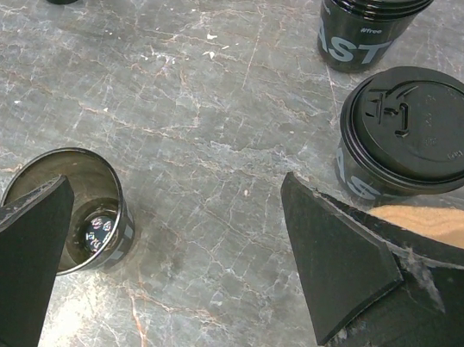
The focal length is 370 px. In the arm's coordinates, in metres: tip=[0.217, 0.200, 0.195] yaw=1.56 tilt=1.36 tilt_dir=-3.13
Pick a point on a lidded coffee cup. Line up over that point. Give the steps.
Lidded coffee cup: pixel (416, 137)
Where the gripper would land: (207, 260)
Gap right in the picture ~ 0.140 m
Gap up in the picture ~ 0.055 m
Picture right, in the arm's axes = (cos(yaw), sin(yaw)) = (cos(1.56), sin(1.56)) = (0.011, 1.000)
Picture up, in the arm's axes = (-sin(yaw), cos(yaw)) = (-1.000, 0.011)
Move = gap right * picture right + gap up * picture up = 0.140 * (0.011, 1.000) + 0.055 * (-1.000, 0.011) = (-0.053, 0.141) m
Goal = tip + move = (0.217, 0.200) + (-0.053, 0.141) = (0.164, 0.341) m
Distance to move = sqrt((-0.053)**2 + 0.141**2) = 0.151 m
Already lined up (within 0.02 m)? 0.151 >= 0.02, so no
